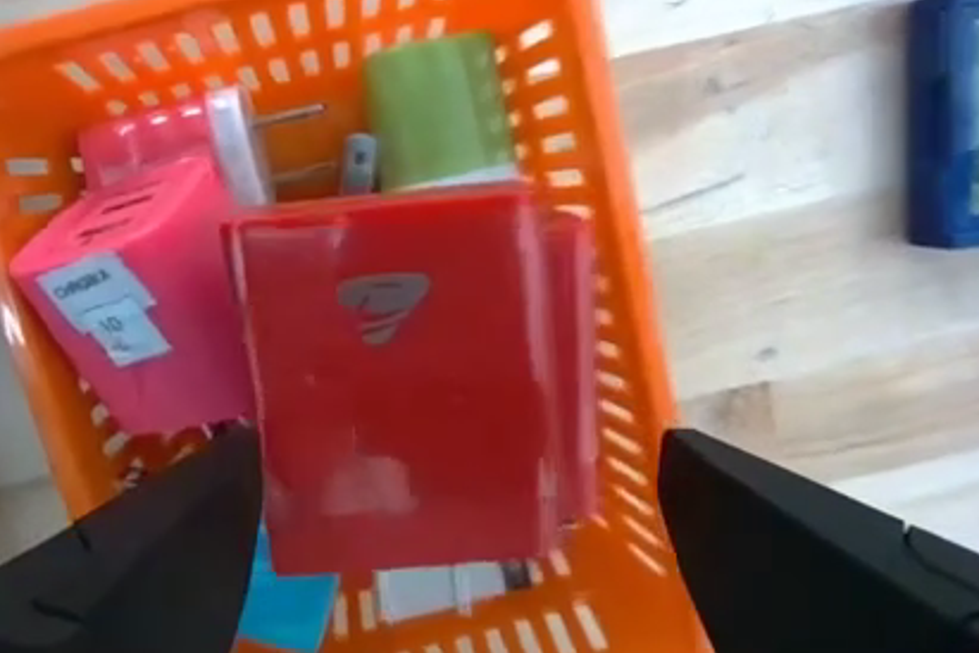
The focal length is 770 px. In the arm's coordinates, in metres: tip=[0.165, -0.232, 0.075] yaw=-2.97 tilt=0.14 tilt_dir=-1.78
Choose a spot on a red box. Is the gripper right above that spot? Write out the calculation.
Red box: at (403, 372)
Going straight down, the gripper lands at: (466, 449)
Error right in the image ~ -0.009 m
Error up in the image ~ 0.012 m
Image right, in the arm's axes = (cos(yaw), sin(yaw)) = (cos(-2.97), sin(-2.97)) = (-0.985, -0.171)
Image up, in the arm's axes = (-sin(yaw), cos(yaw)) = (0.171, -0.985)
Move = error right * image right + error up * image up = -0.009 * (-0.985, -0.171) + 0.012 * (0.171, -0.985) = (0.011, -0.010) m
Goal = tip + move = (0.165, -0.232) + (0.011, -0.010) = (0.176, -0.242) m
Distance to move = sqrt(0.011**2 + (-0.010)**2) = 0.015 m
Lined up (within 0.02 m)? 0.015 < 0.02, so yes
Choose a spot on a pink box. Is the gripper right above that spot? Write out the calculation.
Pink box: at (117, 301)
Going straight down, the gripper lands at: (466, 449)
Error right in the image ~ -0.053 m
Error up in the image ~ 0.019 m
Image right, in the arm's axes = (cos(yaw), sin(yaw)) = (cos(-2.97), sin(-2.97)) = (-0.985, -0.171)
Image up, in the arm's axes = (-sin(yaw), cos(yaw)) = (0.171, -0.985)
Move = error right * image right + error up * image up = -0.053 * (-0.985, -0.171) + 0.019 * (0.171, -0.985) = (0.055, -0.010) m
Goal = tip + move = (0.165, -0.232) + (0.055, -0.010) = (0.220, -0.242) m
Distance to move = sqrt(0.055**2 + (-0.010)**2) = 0.056 m
Lined up (within 0.02 m)? 0.056 >= 0.02, so no
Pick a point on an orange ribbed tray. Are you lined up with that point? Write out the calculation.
Orange ribbed tray: at (613, 220)
Going straight down, the gripper lands at: (466, 449)
Error right in the image ~ 0.029 m
Error up in the image ~ 0.031 m
Image right, in the arm's axes = (cos(yaw), sin(yaw)) = (cos(-2.97), sin(-2.97)) = (-0.985, -0.171)
Image up, in the arm's axes = (-sin(yaw), cos(yaw)) = (0.171, -0.985)
Move = error right * image right + error up * image up = 0.029 * (-0.985, -0.171) + 0.031 * (0.171, -0.985) = (-0.023, -0.035) m
Goal = tip + move = (0.165, -0.232) + (-0.023, -0.035) = (0.142, -0.267) m
Distance to move = sqrt((-0.023)**2 + (-0.035)**2) = 0.042 m
Lined up (within 0.02 m)? 0.042 >= 0.02, so no
